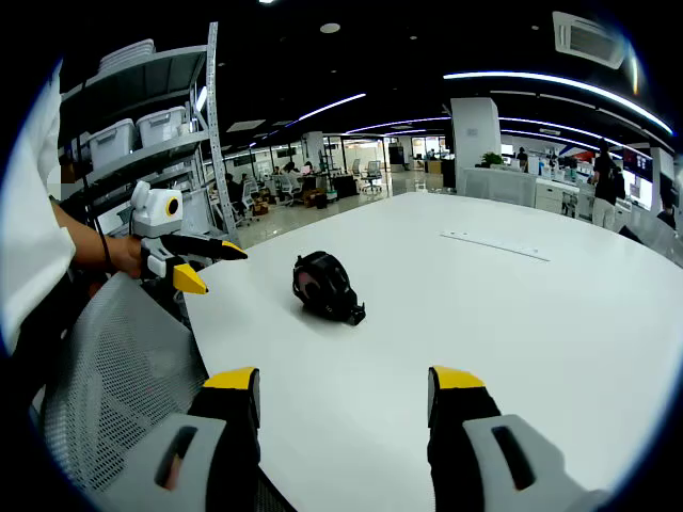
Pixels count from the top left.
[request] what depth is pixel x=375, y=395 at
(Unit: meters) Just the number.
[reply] 0.19
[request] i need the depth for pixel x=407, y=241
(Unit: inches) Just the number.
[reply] 21
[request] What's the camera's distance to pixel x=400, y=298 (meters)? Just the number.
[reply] 0.33
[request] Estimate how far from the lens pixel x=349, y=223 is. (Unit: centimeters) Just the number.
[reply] 73
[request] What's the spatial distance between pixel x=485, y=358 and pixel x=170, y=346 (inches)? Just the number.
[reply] 15
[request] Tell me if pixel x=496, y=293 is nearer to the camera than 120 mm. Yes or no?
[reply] no
